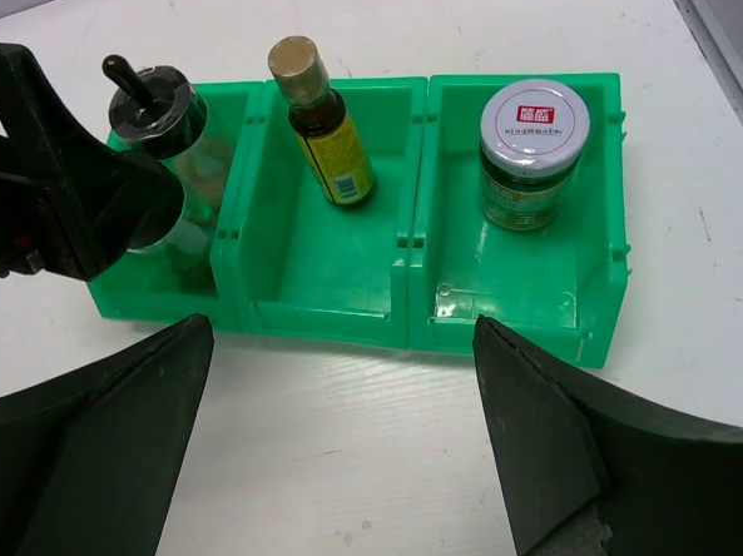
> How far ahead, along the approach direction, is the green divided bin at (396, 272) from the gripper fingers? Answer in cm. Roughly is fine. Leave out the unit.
11
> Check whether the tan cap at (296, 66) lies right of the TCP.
nope
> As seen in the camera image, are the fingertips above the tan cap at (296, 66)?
nope
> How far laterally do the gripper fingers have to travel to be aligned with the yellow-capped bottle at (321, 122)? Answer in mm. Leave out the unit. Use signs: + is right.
-20
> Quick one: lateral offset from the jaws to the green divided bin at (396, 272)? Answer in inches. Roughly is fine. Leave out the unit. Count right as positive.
1
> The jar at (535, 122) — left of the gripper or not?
nope
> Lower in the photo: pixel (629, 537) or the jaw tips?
pixel (629, 537)
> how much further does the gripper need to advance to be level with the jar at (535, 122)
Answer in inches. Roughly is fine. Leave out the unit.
7
